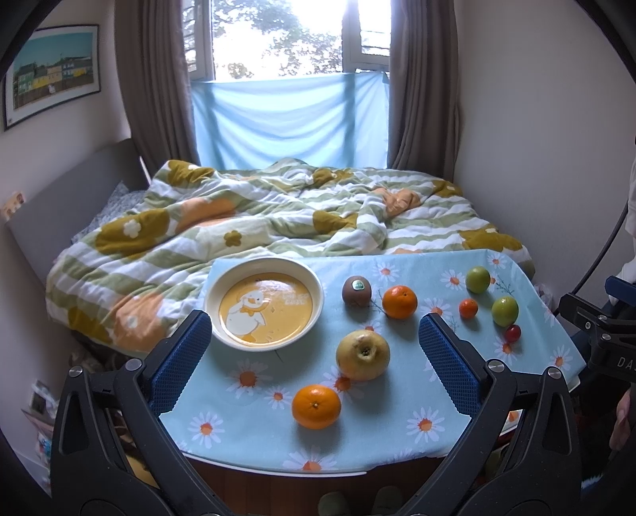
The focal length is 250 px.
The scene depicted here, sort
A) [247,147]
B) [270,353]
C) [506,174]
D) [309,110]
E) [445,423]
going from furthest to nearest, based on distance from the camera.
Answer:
[247,147]
[309,110]
[506,174]
[270,353]
[445,423]

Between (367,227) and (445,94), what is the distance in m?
1.137

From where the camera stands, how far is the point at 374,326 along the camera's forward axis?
0.371 m

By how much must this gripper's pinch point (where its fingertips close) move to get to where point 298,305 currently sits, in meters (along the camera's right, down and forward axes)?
(-0.030, 0.071, 0.271)

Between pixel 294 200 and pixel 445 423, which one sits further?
pixel 294 200

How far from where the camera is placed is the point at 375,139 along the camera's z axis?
154.3 cm

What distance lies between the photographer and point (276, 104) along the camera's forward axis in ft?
4.531

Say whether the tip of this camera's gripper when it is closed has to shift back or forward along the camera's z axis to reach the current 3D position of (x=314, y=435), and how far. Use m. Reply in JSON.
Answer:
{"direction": "forward", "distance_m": 0.103}

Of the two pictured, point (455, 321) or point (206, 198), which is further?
point (206, 198)

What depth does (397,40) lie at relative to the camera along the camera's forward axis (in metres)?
0.979

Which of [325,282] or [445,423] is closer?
[445,423]

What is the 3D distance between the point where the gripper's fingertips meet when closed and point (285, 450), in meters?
0.237

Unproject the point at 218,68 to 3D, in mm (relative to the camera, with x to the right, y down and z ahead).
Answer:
(-649, -1151, 1219)

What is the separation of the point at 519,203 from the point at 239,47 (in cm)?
180.5

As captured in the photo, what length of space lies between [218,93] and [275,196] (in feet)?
3.050

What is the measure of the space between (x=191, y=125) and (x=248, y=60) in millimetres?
559

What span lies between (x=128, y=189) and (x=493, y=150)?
2.074m

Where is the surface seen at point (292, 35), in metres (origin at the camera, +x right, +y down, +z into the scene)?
(-0.151, -1.304, 1.128)

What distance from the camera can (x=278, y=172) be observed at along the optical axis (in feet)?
4.279

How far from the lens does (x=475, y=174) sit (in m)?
1.136

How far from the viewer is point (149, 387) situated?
56mm

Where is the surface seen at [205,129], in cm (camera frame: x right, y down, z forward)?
(-75.8, -77.0, 142.5)

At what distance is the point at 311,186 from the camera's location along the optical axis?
123.3 centimetres

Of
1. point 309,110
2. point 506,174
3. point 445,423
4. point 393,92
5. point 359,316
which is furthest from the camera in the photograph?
point 309,110

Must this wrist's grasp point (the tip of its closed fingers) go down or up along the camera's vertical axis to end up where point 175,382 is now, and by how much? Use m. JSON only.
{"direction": "down", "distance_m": 0.018}

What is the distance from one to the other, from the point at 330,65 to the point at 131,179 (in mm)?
1474

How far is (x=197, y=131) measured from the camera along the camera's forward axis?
1389 millimetres
